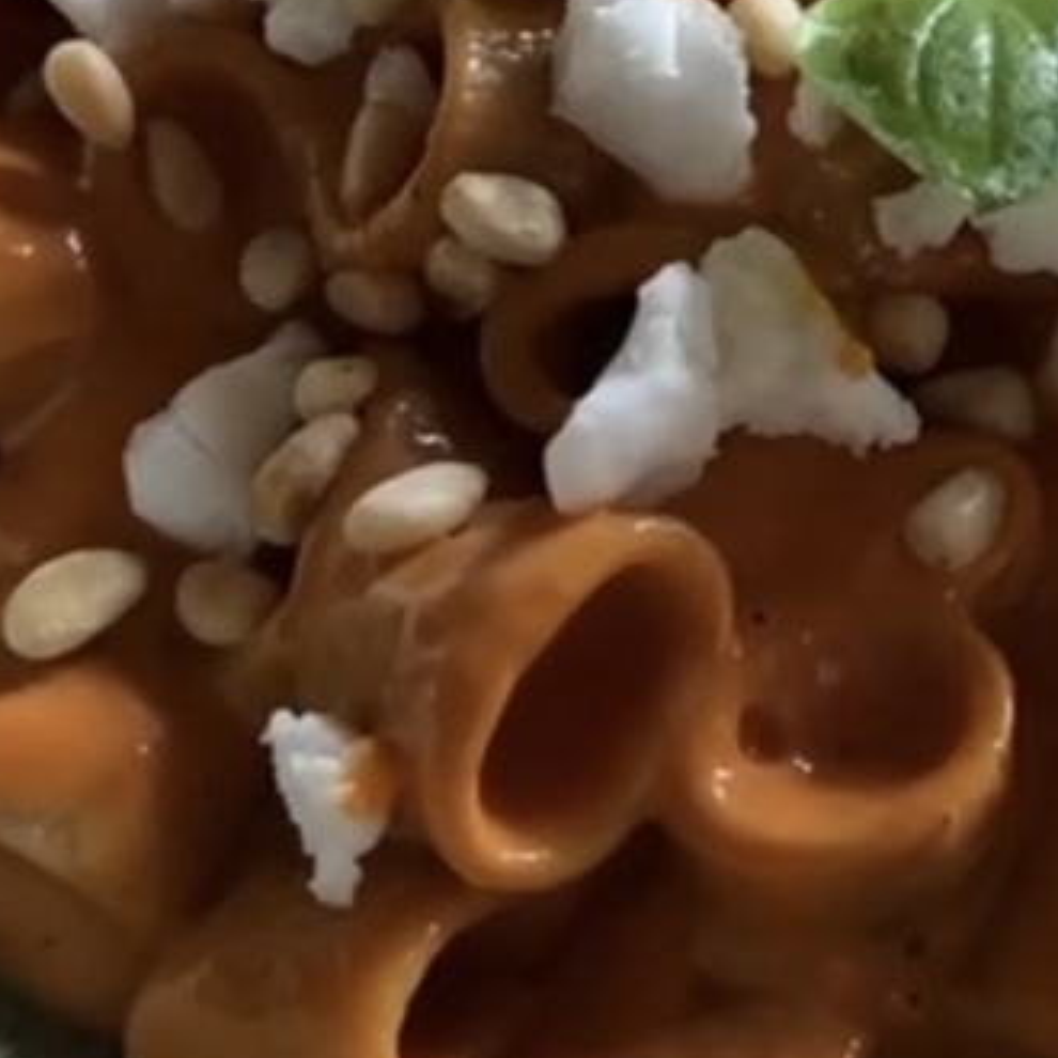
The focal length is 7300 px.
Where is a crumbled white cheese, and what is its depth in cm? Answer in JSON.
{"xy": [722, 379], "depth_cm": 52.2}
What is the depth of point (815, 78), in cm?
52.5
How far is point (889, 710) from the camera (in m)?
0.521
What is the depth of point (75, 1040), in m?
0.518
